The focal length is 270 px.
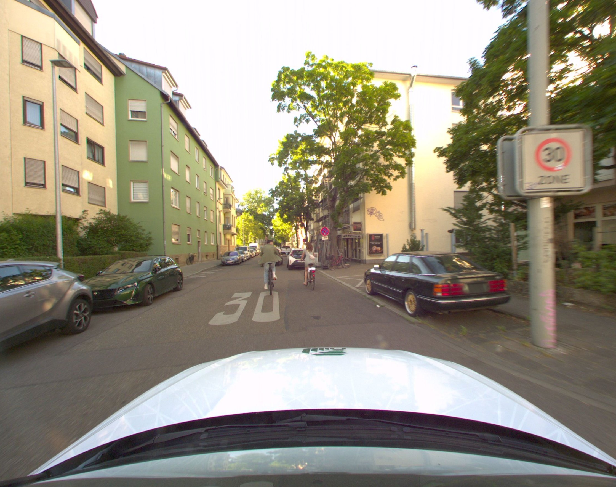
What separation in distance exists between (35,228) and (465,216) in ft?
52.5

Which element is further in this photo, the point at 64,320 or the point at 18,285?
the point at 64,320

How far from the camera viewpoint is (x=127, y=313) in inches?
277

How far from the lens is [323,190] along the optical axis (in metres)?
19.4

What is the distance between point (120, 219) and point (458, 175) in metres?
17.3

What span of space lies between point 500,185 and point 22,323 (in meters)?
7.72

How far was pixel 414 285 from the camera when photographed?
560 centimetres

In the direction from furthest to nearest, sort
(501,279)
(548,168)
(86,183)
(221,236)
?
(221,236)
(86,183)
(501,279)
(548,168)

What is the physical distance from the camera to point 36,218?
36.4 feet

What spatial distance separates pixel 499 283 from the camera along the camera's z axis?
5.17m

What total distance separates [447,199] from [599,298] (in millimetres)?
17007

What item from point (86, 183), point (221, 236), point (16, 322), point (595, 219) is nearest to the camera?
point (16, 322)

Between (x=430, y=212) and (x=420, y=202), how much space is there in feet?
3.58

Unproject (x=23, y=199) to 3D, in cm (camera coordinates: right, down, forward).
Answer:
(-1257, -191, 1253)

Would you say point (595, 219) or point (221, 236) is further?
point (221, 236)

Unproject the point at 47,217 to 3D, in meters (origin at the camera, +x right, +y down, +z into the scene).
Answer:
(-11.77, -1.16, 12.79)

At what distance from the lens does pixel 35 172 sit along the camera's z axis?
12.9 metres

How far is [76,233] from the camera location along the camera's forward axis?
42.0 feet

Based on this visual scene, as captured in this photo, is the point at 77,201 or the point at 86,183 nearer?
the point at 77,201

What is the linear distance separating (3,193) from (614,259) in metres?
20.3

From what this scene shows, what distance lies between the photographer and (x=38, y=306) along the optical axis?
15.2 feet

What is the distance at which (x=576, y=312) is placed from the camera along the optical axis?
533 cm

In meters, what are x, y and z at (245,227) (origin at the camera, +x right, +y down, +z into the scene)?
(-16.82, -4.35, 74.19)
